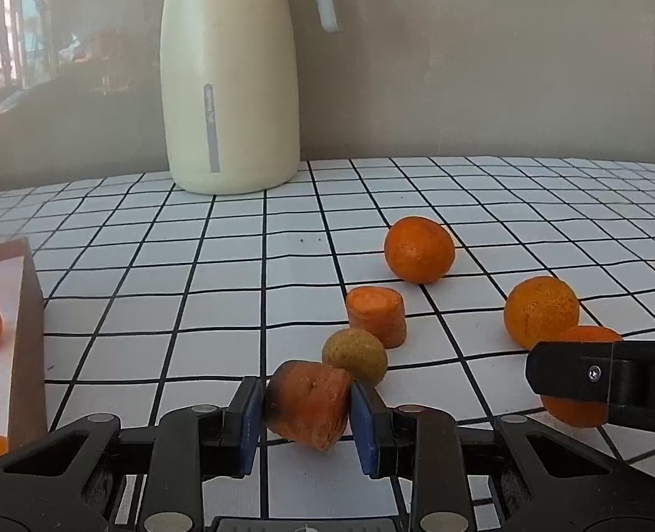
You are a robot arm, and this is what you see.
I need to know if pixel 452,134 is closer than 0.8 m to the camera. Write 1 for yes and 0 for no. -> 1
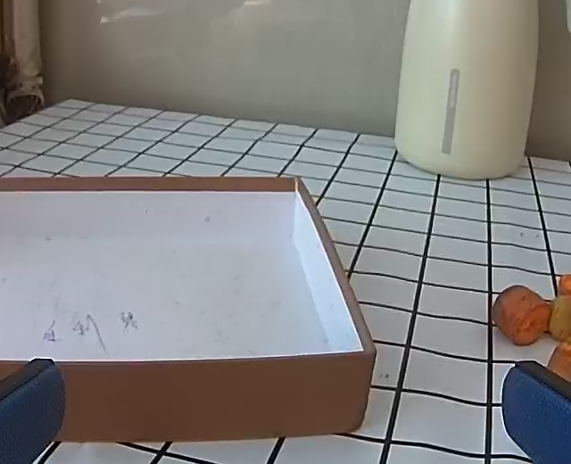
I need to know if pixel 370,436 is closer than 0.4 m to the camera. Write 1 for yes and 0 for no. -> 1
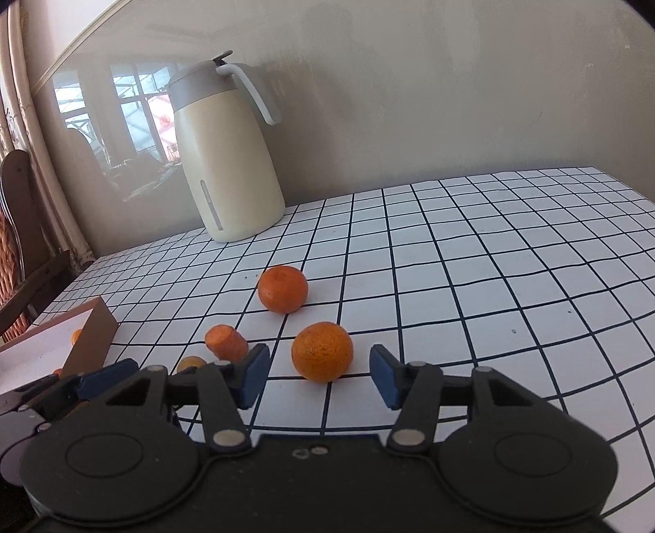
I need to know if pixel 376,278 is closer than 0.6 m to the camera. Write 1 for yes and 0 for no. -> 1
